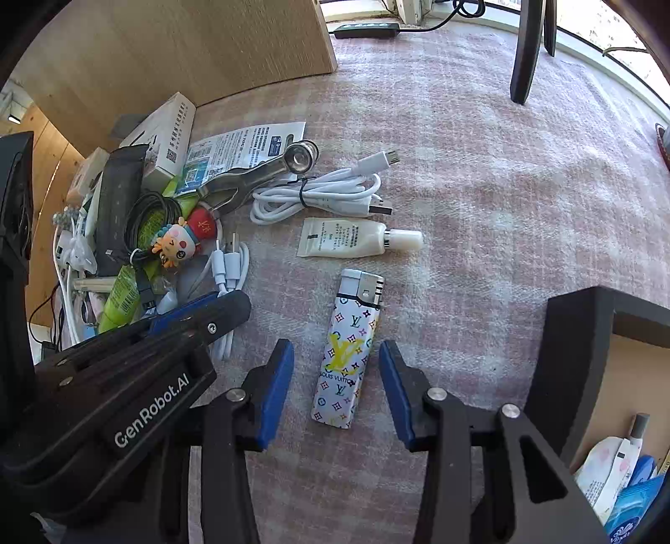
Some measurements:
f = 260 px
Operator: By what amount is the point at (438, 313) deeper than the point at (388, 383)? Roughly is fine.
Robot: 2 centimetres
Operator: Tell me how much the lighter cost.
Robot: Can't tell its price from the photo
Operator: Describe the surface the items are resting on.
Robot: They are resting on a muted, checkered cloth covering.
Operator: The patterned lighter seen at (349, 351) — depth? Roughly is fine.
Robot: 12 centimetres
Operator: Out of the point at (228, 84) and the point at (401, 203), which one is the farther away?
Robot: The point at (228, 84)
Operator: What's the distance to the point at (474, 108) from the camera position? Roughly is fine.
Robot: 13 centimetres
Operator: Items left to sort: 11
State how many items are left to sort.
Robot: There are 11 items left to sort.
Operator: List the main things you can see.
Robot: Lighter, small tube, white cables, black-rimmed tray, boxes, assorted clutter
